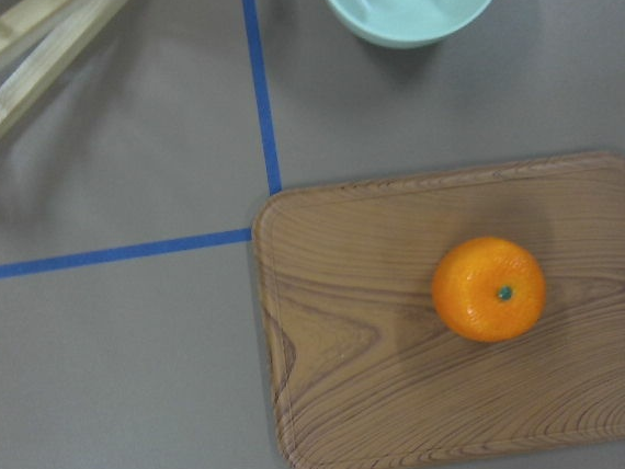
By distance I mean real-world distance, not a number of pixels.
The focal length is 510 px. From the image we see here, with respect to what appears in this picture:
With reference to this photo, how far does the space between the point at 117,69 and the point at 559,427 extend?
43.6 centimetres

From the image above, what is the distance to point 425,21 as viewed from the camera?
0.394 metres

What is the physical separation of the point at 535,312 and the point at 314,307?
0.153 m

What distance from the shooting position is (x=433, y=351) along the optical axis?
387 millimetres

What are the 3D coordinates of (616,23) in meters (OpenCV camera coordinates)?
(0.240, -0.167, 0.406)

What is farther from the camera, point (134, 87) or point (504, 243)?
point (134, 87)

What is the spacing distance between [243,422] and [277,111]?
9.53 inches

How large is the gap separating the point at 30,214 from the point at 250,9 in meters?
0.236

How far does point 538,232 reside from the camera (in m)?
0.393

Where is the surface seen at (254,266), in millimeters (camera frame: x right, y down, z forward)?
(-45, 25, 394)

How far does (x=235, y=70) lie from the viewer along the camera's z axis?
400 mm

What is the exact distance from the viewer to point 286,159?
0.398 metres

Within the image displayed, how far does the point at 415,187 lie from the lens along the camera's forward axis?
39.0 cm

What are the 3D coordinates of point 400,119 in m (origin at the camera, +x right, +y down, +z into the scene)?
(0.069, -0.090, 0.402)

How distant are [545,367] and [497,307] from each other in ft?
0.296

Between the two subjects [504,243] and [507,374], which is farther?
[507,374]

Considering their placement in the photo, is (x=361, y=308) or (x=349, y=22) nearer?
(x=349, y=22)

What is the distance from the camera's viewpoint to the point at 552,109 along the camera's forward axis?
404 mm

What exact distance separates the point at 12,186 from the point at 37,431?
19.0 cm

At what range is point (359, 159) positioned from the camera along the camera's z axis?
1.312ft

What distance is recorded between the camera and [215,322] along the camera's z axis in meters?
0.392
